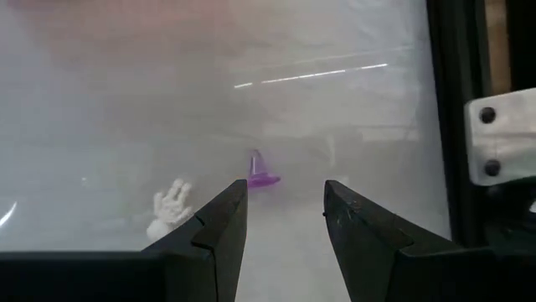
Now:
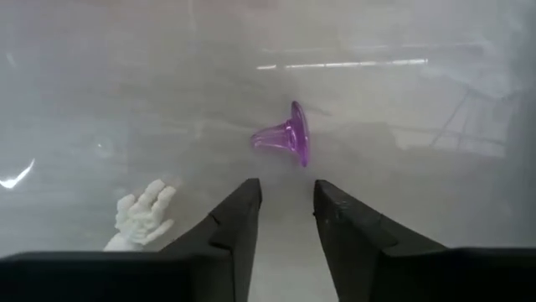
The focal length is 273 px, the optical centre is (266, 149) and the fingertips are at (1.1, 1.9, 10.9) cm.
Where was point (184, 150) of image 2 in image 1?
[195, 156]
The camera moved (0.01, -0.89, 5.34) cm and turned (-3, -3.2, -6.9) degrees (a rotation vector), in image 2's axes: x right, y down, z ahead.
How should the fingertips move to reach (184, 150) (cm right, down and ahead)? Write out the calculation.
Match in image 1: (195, 156)
Lens distortion: small
Without the rotation = (195, 156) rotated by (3, 3.2, 6.9) degrees = (212, 134)
Disparity in x = 212 − 184 = 28 px
Pixels from centre = 212 − 266 = -54 px
Depth = (focal length × move right − pixels from centre × move ahead) / disparity = (273 × 0.01 − (-54) × 5.34) / 28 = (2.73 − (-288.36)) / 28 = 291.09 / 28 = 10.4 cm
Right of the camera = (x − centre x) × depth / focal length = (184 − 266) × 10.4 / 273 = -3.1 cm
Down from the camera = (y − centre y) × depth / focal length = (150 − 149) × 10.4 / 273 = 0.0 cm
From the fingertips = (right, down, depth) − fingertips = (-3.1, 0.0, 10.4) − (1.1, 1.9, 10.9) = (-4.2, -1.9, -0.5) cm
Would the fingertips close on that exact spot? no
